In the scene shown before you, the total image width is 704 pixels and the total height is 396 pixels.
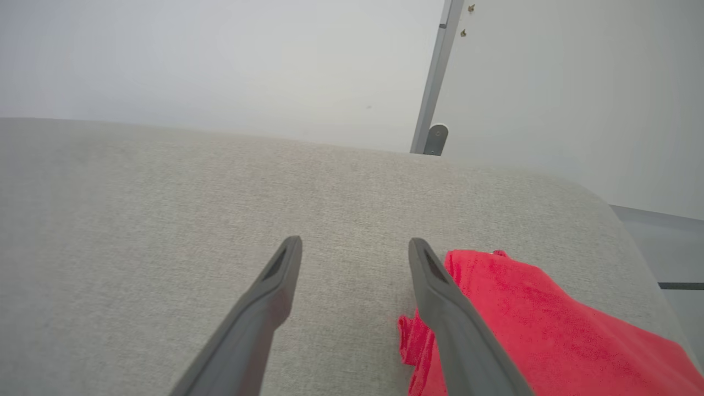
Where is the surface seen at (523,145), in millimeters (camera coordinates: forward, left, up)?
(652, -416, 124)

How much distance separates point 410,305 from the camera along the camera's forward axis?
0.226 meters

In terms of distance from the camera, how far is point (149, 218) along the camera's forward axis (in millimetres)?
269

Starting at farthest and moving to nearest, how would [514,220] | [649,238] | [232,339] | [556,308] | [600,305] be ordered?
[649,238], [514,220], [600,305], [556,308], [232,339]

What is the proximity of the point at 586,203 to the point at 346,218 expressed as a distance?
1.009ft

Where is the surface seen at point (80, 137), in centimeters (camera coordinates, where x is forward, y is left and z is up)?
(37.0, 38.1, 8.3)

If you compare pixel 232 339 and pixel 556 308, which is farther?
pixel 556 308

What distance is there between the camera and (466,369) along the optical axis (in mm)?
63

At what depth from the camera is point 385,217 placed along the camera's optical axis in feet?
0.940

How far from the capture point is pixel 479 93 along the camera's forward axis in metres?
0.581

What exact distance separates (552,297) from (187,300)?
274 mm

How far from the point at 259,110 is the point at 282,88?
0.281 feet

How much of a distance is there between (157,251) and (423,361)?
0.240m

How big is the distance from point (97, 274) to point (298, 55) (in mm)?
442

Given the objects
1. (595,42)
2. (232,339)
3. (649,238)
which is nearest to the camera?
(232,339)

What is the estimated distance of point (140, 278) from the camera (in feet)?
0.750

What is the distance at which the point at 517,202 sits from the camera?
0.321 meters

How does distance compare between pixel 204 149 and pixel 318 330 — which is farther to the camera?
pixel 204 149

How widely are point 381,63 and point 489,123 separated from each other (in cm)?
30.9

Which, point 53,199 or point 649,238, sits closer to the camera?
point 53,199

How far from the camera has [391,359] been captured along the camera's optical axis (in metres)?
0.200

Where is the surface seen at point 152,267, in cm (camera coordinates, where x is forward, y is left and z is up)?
(23.5, 17.4, -6.2)

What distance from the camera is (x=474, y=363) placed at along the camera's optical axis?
0.208 ft
